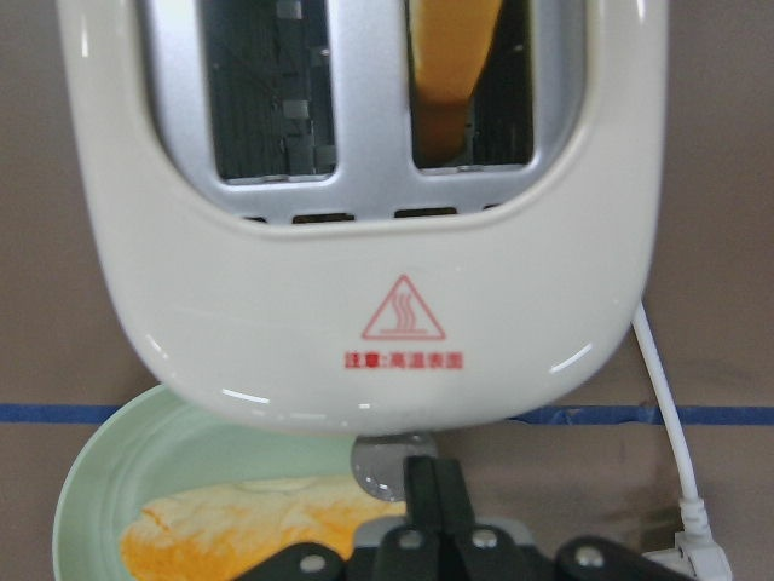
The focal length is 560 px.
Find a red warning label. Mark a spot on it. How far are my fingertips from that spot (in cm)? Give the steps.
Where the fingertips would meet: at (430, 493), depth ≈ 16.0 cm
Red warning label: at (404, 317), depth ≈ 11.8 cm
Forward = object depth - fingertip depth = 11.8 - 16.0 = -4.2 cm
Right of the fingertips ≈ -0.9 cm
Down from the fingertips ≈ -5.2 cm
Straight-line distance = √(forward² + right² + down²) = √((-4.2)² + (-0.9)² + (-5.2)²) = 6.7 cm
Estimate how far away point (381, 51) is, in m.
0.11
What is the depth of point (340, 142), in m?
0.12
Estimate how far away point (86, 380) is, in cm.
28.4
